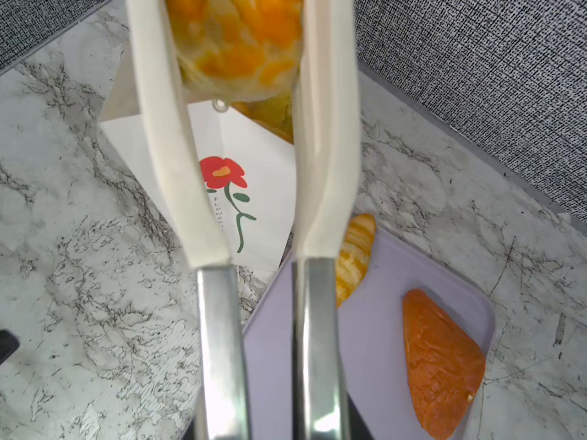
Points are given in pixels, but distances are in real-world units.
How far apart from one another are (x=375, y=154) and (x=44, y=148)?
0.468m

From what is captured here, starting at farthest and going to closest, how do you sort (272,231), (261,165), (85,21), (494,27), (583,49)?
1. (85,21)
2. (494,27)
3. (583,49)
4. (272,231)
5. (261,165)

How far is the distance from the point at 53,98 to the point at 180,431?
1.474 ft

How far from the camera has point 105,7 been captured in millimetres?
487

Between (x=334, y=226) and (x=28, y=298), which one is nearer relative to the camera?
(x=334, y=226)

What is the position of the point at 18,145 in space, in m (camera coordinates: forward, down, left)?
(0.399, -0.094, 0.373)

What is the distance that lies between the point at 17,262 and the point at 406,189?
0.515 meters

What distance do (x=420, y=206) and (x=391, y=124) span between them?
132 millimetres

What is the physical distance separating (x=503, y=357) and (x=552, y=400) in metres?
0.069

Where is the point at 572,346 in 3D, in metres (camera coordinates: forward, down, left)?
(0.419, 0.154, -0.362)

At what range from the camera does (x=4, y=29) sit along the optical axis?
0.457 m

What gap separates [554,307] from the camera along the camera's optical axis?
433mm

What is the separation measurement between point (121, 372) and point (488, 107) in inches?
23.53

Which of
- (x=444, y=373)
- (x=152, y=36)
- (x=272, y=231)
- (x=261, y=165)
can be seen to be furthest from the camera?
(x=444, y=373)

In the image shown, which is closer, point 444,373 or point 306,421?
point 306,421

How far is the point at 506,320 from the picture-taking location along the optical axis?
0.418 m

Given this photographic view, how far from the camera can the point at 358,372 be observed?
1.209ft

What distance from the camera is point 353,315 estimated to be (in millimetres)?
388

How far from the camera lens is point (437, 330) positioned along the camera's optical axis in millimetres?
357

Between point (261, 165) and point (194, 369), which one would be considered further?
point (194, 369)

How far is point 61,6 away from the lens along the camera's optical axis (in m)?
0.502

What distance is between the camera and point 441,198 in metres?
0.462

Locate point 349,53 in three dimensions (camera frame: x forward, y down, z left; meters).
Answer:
(0.067, -0.034, -0.012)
